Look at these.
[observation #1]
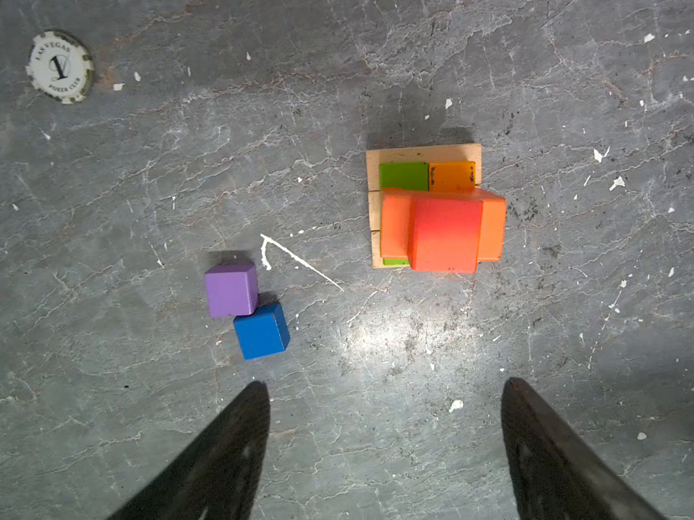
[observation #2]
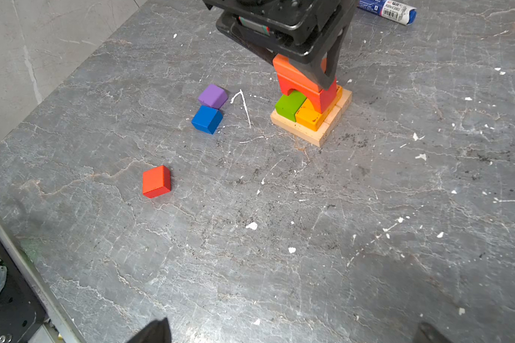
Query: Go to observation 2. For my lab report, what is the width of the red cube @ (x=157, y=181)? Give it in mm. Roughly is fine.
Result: Around 34 mm across.
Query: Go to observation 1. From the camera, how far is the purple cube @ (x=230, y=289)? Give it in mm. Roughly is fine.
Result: About 219 mm from the camera.
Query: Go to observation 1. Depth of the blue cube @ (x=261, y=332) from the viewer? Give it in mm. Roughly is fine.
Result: I'd estimate 226 mm.
